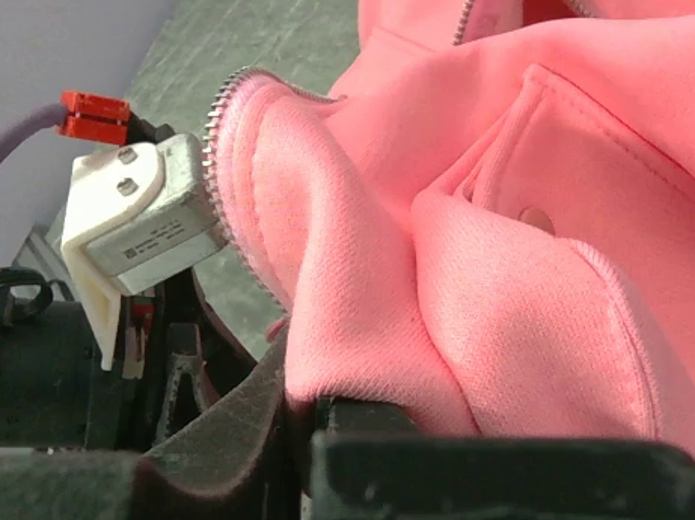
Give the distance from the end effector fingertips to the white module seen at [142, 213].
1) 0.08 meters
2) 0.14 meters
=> 1) 0.08 meters
